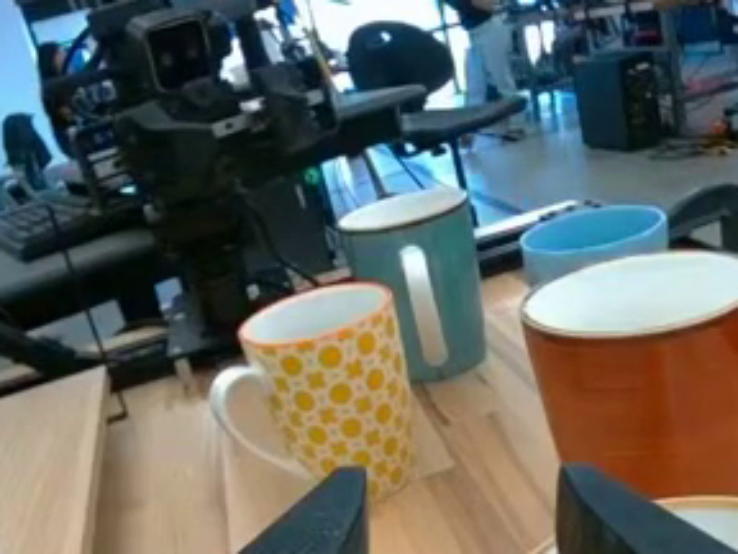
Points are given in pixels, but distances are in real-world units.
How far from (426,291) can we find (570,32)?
178.18 inches

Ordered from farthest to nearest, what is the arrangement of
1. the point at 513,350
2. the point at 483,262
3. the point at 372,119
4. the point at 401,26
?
the point at 401,26, the point at 372,119, the point at 483,262, the point at 513,350

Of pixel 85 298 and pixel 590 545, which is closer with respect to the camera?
pixel 590 545

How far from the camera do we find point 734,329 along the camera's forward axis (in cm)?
29.8

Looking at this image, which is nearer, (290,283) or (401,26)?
(290,283)

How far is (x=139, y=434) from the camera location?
0.636m

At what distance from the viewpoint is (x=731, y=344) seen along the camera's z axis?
0.981ft

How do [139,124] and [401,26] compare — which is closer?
[139,124]

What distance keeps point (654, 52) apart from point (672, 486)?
439.7 centimetres

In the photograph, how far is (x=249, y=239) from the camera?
75.0 centimetres

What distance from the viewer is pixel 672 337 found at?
0.962ft

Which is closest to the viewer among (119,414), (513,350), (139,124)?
(139,124)

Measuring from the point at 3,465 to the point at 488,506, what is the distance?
312 millimetres

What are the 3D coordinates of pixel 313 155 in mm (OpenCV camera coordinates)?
(-41, -92, 655)

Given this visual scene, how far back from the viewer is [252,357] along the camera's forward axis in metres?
0.437

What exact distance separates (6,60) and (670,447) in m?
4.773

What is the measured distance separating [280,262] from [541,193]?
3.217 metres

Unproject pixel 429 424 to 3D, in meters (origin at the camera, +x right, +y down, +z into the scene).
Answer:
(0.039, 0.095, 0.526)

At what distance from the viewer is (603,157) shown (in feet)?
14.240

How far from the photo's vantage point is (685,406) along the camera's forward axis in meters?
0.304

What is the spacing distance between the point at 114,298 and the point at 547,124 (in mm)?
4536

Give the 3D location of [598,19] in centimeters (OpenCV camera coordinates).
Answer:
(126.3, -140.2, 464.2)

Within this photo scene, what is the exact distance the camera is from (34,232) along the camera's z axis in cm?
108.1
